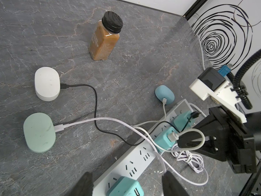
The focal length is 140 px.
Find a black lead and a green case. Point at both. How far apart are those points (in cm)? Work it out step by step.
Black lead: pixel (96, 108), depth ≈ 30.8 cm
Green case: pixel (39, 132), depth ≈ 21.8 cm
Gap in the image plane ≈ 7.4 cm
Depth gap = 30.8 - 21.8 = 9.0 cm
Straight-line distance = √(gap in the image plane² + depth gap²) = √(7.4² + 9.0²) = 11.7 cm
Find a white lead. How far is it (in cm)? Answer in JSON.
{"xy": [204, 137], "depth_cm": 24.8}
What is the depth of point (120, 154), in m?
0.296
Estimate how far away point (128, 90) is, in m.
0.372
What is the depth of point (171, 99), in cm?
41.3
